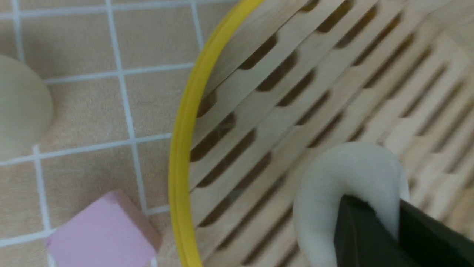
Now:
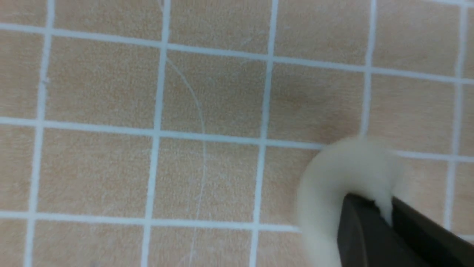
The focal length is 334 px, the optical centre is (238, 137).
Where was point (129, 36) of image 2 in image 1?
out of view
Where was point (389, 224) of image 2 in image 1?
on the gripper
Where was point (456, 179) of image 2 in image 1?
[130, 92]
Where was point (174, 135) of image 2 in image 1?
out of view
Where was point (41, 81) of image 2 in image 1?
out of view
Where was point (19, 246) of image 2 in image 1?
out of view
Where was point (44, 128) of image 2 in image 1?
out of view
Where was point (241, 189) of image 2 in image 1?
out of view
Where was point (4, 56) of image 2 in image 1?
out of view
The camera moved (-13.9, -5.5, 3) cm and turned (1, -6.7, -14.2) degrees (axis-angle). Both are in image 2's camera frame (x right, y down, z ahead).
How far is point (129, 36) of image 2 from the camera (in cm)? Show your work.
Match in image 1: out of view, so can't triangulate
Estimated depth ≈ 14.7 cm
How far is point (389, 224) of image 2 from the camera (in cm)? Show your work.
Match in image 1: it moves with the camera, so can't triangulate
Estimated depth ≈ 9.8 cm
